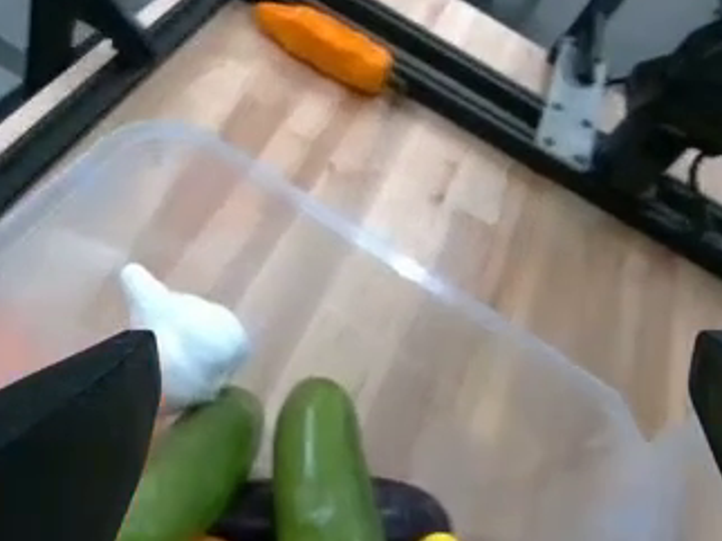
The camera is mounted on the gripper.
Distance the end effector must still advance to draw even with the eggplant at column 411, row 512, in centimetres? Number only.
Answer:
19.2
